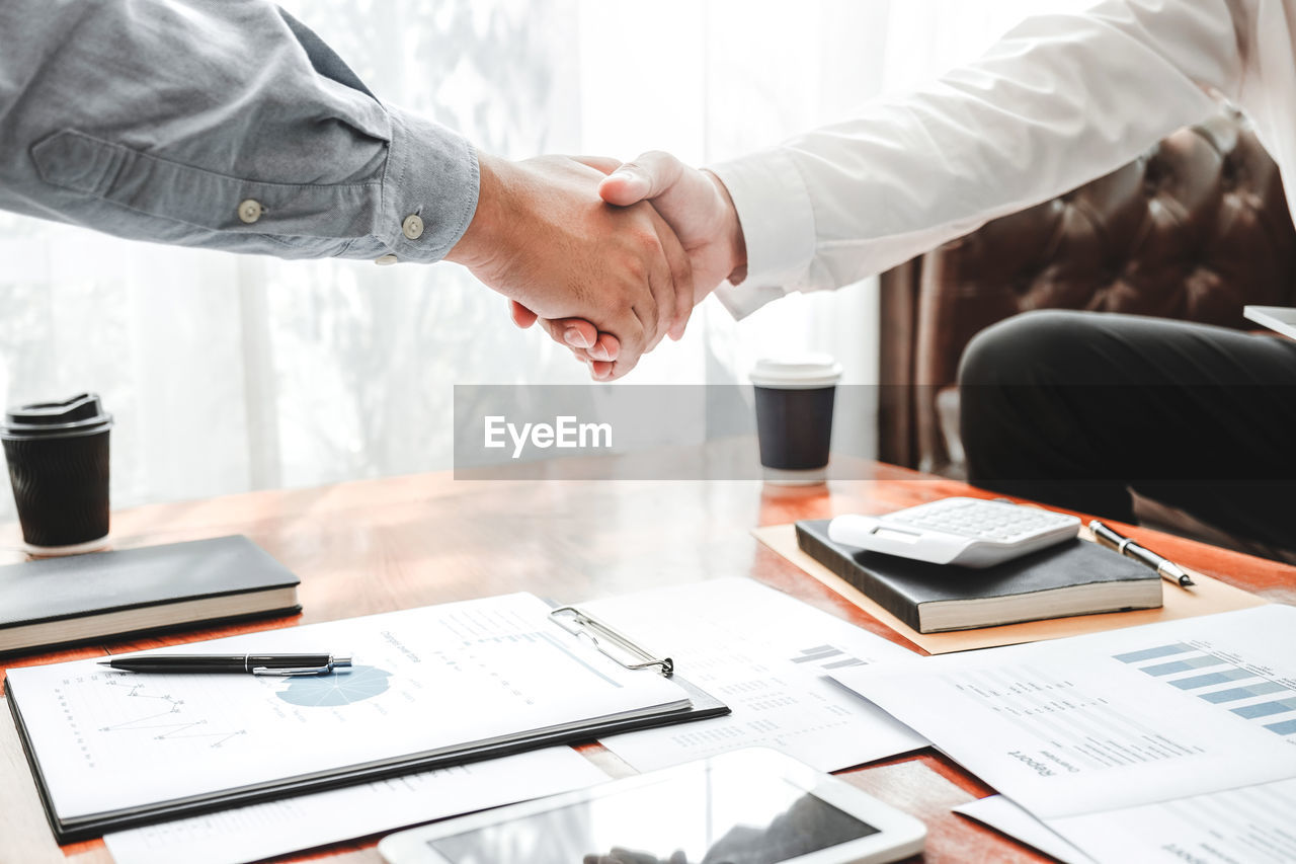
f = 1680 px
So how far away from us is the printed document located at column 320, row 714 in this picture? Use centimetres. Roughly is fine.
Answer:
80 centimeters
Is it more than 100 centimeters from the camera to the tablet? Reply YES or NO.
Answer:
NO
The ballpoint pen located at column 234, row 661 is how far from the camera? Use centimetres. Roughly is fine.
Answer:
85 centimeters
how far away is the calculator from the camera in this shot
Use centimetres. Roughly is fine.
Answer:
99 centimeters
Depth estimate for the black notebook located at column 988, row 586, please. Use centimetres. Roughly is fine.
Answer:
95 centimeters
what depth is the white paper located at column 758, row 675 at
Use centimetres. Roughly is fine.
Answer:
87 centimeters
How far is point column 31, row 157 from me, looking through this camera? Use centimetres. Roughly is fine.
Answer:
91 centimeters
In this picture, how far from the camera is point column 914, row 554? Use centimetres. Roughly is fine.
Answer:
98 centimeters
